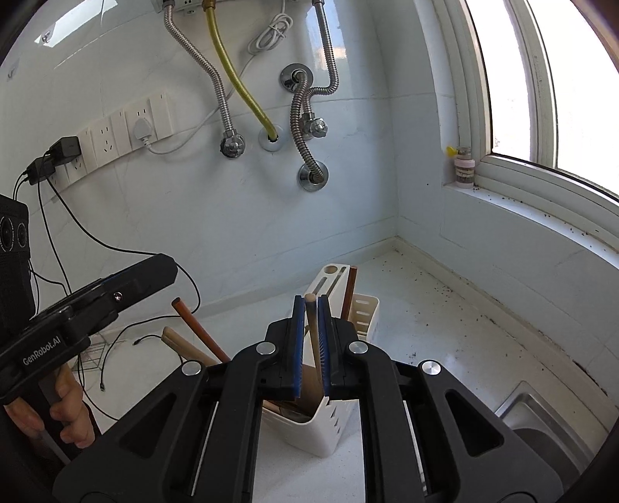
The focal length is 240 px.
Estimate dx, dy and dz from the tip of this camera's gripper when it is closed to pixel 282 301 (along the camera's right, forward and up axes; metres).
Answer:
(-0.060, 0.403, -0.094)

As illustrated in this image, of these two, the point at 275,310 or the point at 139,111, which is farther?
the point at 275,310

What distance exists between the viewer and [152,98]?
11.68 inches

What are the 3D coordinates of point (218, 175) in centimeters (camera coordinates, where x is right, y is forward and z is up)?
(-17.0, 41.5, 13.1)

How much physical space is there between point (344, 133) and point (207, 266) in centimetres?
40.7

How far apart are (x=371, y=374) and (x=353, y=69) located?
54.7 cm

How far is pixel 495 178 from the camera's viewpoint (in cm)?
34.4

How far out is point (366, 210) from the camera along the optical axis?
56.2 centimetres

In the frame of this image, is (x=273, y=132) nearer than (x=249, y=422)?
No

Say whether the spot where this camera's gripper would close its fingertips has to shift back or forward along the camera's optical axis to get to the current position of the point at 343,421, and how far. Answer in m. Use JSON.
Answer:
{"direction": "forward", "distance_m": 0.108}

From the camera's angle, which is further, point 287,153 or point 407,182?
point 407,182

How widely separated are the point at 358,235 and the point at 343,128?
25.9cm

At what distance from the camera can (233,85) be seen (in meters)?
0.317

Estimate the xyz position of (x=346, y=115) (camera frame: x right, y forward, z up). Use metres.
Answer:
(0.080, 0.447, 0.274)

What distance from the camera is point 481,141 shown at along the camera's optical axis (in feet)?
1.137

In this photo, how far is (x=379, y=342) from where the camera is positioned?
1.261 feet

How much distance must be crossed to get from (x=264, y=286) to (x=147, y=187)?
0.337 m

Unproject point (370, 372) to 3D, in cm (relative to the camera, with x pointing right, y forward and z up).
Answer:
(2.0, 6.6, -4.0)

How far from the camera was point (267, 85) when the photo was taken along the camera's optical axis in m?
0.371

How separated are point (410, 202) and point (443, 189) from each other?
0.118 metres

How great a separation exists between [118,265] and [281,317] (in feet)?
1.264

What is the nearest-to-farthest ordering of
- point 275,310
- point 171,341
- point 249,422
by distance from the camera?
point 249,422, point 171,341, point 275,310

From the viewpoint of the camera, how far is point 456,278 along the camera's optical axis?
17.26 inches

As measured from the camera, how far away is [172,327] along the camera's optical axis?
0.490 metres

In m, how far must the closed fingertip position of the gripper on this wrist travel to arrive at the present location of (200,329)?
0.077

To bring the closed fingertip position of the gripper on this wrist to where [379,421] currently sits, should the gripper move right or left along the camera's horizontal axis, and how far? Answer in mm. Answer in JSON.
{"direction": "right", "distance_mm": 17}

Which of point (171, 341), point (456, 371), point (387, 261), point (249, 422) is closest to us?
point (249, 422)
